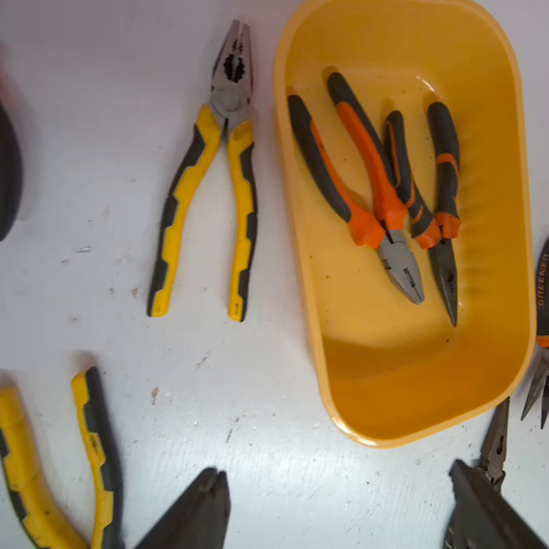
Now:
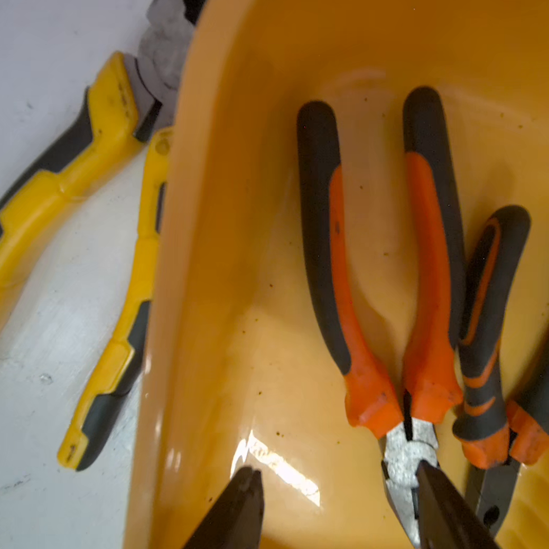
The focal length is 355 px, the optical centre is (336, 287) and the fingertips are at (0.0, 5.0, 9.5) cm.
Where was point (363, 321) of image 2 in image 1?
[348, 191]
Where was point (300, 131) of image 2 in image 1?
[290, 110]
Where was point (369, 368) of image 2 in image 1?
[359, 210]
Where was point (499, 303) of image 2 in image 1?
[404, 158]
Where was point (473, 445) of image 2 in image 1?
[422, 235]
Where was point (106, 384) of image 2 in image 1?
[243, 264]
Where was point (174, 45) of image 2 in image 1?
[227, 92]
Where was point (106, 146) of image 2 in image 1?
[212, 145]
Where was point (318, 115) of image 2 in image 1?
[296, 98]
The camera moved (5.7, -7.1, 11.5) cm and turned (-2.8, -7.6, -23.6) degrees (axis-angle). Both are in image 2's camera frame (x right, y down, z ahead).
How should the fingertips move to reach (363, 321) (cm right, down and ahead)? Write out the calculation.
Same point in image 1: (348, 191)
Lens distortion: small, but non-square pixels can throw off triangulation
Depth by eye ~ 13.7 cm
Right of the camera = (x - centre x) * depth / focal length = (363 - 336) * 13.7 / 355 = 1.0 cm
Down from the camera = (y - centre y) * depth / focal length = (321 - 287) * 13.7 / 355 = 1.3 cm
Offset = (right, down, depth) - fingertips = (1.0, 1.3, 13.7) - (0.0, 5.0, 9.5) = (1.0, -3.7, 4.2) cm
Between the fingers? no
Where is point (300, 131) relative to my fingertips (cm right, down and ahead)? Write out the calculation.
Same point in image 1: (290, 110)
Lens distortion: small, but non-square pixels can throw off triangulation
Depth by eye ~ 10.4 cm
Right of the camera ~ -1.1 cm
Down from the camera ~ -4.3 cm
Offset = (right, down, depth) - fingertips = (-1.1, -4.3, 10.4) - (0.0, 5.0, 9.5) = (-1.1, -9.3, 0.9) cm
Between the fingers? no
